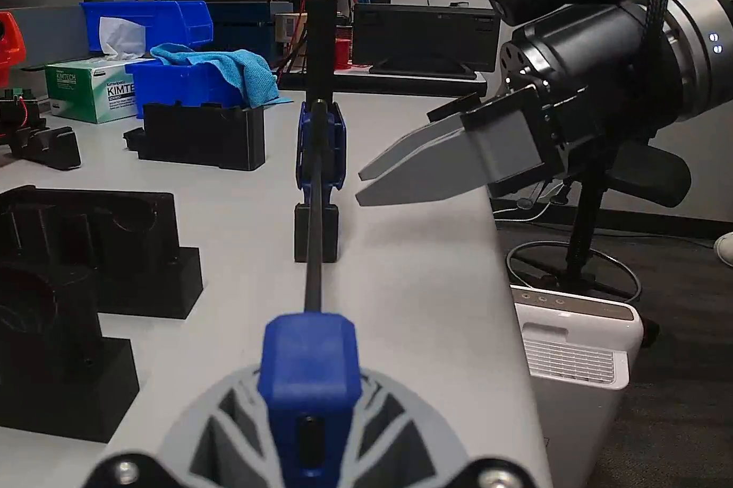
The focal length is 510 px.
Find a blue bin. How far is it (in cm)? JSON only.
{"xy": [158, 83], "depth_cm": 67.9}
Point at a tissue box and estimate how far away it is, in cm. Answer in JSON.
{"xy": [87, 89], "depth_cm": 67.8}
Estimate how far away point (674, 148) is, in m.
2.355
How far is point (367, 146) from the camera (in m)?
0.592
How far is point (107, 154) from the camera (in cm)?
54.6
